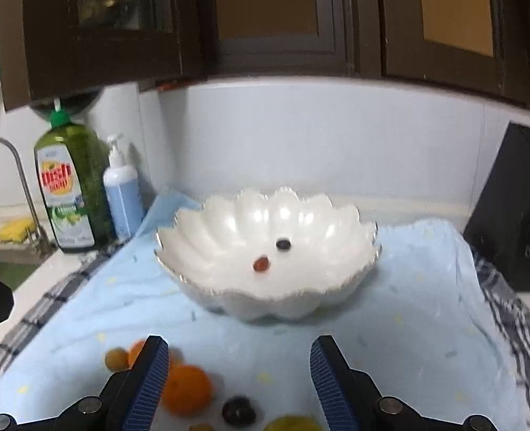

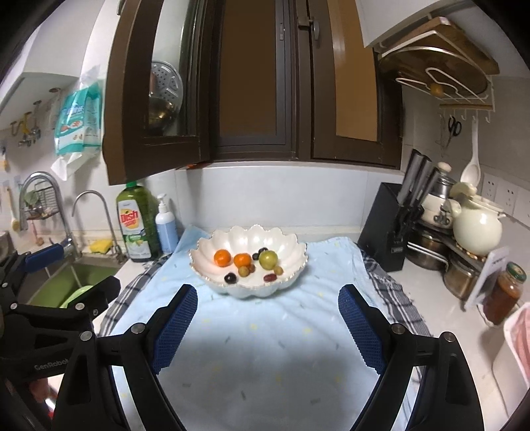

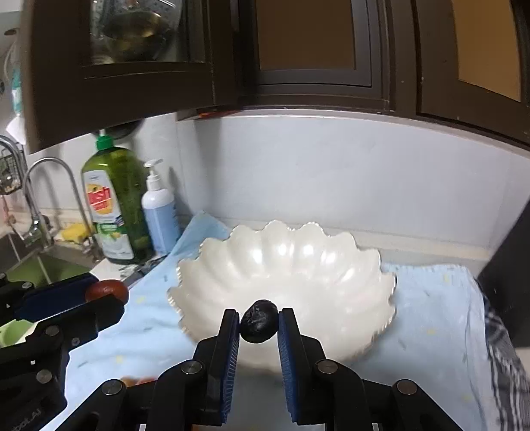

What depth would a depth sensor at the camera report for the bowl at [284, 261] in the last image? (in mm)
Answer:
428
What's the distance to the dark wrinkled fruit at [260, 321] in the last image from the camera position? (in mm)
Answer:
112
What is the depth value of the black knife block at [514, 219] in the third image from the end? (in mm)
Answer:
355
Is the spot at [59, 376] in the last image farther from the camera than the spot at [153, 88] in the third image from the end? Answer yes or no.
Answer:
No
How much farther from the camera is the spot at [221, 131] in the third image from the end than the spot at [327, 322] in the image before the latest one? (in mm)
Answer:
169
